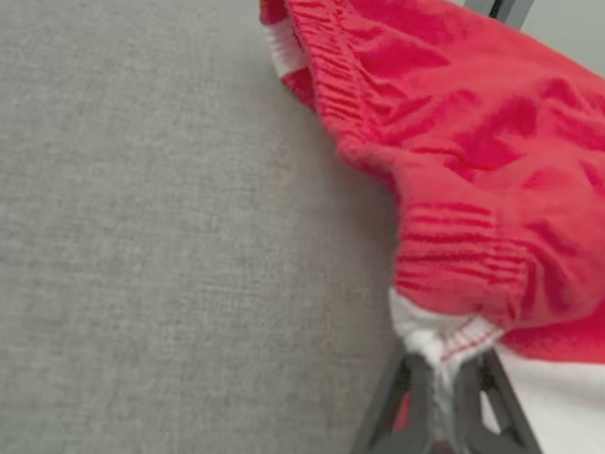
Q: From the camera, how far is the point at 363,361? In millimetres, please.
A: About 143 millimetres
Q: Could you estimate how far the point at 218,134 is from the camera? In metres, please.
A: About 0.205 metres
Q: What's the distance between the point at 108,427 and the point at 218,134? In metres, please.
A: About 0.107 metres
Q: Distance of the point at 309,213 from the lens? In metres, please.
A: About 0.182 metres
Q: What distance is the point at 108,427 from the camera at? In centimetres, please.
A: About 12.2 centimetres
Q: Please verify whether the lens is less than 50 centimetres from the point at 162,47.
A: Yep
